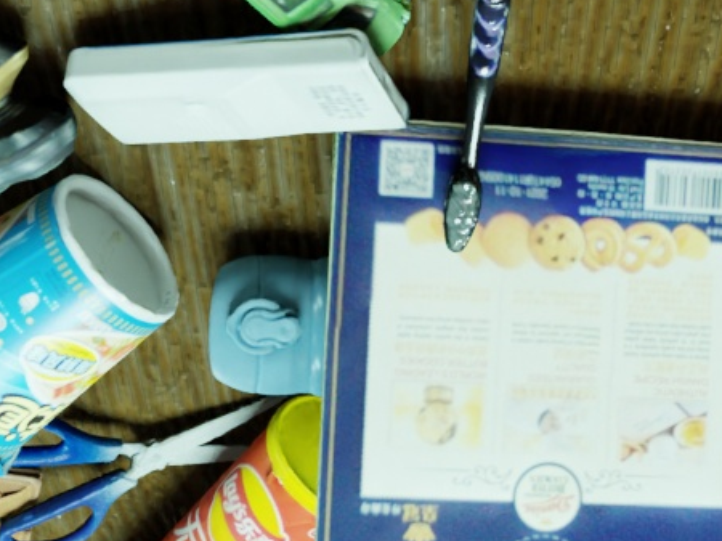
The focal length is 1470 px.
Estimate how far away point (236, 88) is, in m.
0.538
